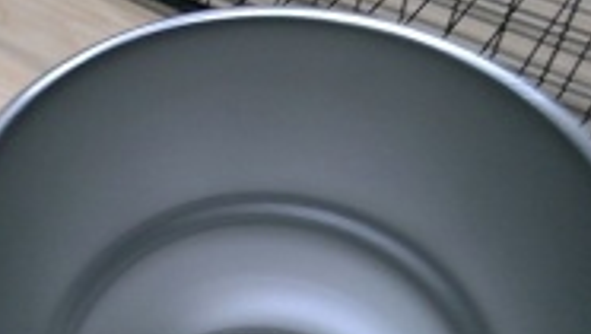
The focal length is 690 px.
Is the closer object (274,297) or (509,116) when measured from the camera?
(509,116)

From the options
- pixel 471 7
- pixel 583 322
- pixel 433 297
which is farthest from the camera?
pixel 471 7

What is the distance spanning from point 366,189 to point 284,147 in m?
0.01

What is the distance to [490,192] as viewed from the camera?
94 mm

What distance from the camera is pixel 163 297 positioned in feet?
0.37

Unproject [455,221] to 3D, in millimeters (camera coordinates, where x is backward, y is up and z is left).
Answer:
(-99, -8, -22)

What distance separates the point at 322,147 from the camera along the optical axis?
4.09 inches

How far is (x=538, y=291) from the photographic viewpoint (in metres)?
0.09

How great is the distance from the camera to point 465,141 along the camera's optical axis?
3.72 inches

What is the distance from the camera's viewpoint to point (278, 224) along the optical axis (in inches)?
4.46

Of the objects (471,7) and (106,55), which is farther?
(471,7)

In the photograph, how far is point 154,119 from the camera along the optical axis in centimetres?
9.6

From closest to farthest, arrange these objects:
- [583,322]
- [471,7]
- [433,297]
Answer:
1. [583,322]
2. [433,297]
3. [471,7]

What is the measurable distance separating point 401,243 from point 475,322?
0.01m

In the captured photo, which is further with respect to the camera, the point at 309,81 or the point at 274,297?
the point at 274,297

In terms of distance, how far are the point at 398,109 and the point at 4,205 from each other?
0.175 feet

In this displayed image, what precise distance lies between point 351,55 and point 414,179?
20 mm

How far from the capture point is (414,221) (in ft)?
0.34

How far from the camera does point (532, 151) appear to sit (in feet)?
0.29

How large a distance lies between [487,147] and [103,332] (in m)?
0.06

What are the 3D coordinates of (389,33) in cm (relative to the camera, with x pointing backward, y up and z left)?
(-9.3, 1.7, -1.2)

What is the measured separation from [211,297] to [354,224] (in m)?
0.03

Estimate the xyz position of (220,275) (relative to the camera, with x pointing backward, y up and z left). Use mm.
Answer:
(-116, -18, 13)
